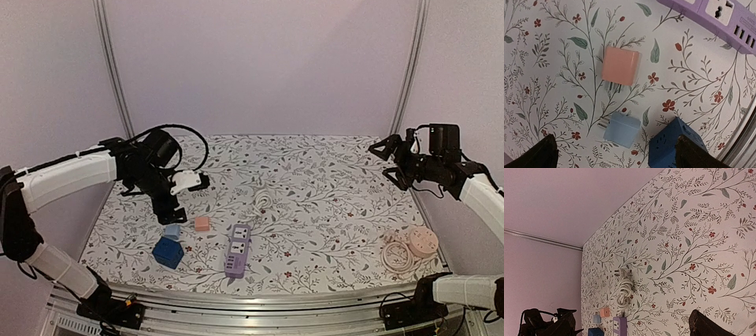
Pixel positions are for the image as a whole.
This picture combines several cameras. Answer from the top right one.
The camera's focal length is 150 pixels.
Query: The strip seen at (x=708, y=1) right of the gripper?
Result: Yes.
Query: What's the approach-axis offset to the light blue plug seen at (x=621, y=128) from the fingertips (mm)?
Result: About 76 mm.
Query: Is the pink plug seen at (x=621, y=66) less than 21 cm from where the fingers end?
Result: Yes.
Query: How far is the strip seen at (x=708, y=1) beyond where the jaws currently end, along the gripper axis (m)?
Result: About 0.099 m.
